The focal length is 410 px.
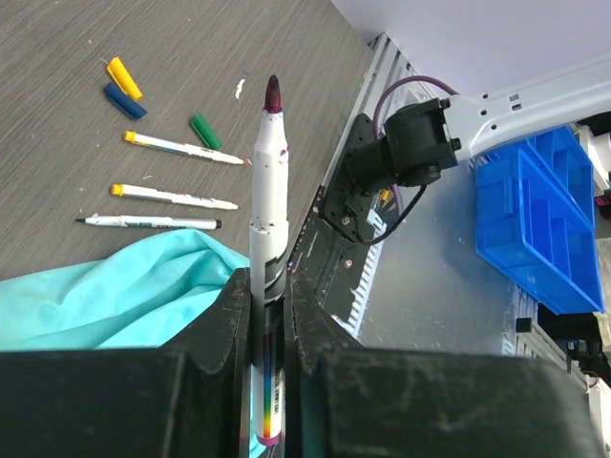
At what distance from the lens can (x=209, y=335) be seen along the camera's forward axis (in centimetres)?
8.3

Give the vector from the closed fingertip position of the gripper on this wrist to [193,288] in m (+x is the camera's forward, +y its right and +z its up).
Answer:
(0.209, -0.084, -0.034)

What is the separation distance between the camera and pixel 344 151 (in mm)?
574

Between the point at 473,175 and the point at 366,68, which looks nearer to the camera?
the point at 366,68

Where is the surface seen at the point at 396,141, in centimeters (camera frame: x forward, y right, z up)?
(48.4, 10.3, 10.0)

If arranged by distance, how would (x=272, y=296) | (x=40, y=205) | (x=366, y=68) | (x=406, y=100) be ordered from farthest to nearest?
(x=406, y=100), (x=366, y=68), (x=40, y=205), (x=272, y=296)

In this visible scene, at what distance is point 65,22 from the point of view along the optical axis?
1.161ft

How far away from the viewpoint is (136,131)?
0.377 m

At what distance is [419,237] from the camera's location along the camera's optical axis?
2.136ft

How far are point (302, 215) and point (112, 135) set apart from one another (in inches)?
9.06

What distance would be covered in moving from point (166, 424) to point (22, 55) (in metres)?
0.402

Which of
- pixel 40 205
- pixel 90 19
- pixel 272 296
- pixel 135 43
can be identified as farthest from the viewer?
pixel 135 43

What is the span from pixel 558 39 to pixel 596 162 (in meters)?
0.776

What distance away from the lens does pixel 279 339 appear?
8.4 cm

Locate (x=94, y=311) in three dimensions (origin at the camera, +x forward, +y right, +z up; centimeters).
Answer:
(29.9, -16.0, -6.3)

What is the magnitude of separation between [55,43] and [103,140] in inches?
3.73

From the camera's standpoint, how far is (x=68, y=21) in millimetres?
356

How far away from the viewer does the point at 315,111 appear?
561 millimetres

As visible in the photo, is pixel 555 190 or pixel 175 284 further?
pixel 555 190

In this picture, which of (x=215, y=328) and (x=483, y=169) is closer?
(x=215, y=328)

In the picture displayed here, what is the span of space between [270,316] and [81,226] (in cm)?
28.8

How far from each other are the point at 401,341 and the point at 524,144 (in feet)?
1.513

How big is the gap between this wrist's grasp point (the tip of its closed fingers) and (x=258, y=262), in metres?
0.045

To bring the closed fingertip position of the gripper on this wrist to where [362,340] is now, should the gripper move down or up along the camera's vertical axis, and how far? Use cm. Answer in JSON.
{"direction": "down", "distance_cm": 11.8}

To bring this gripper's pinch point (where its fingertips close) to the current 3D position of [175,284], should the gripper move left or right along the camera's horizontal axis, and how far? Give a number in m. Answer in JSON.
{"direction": "left", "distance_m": 0.098}

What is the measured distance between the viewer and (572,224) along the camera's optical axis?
3.068 ft

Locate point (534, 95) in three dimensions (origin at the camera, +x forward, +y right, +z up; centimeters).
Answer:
(42.7, 22.5, 13.2)
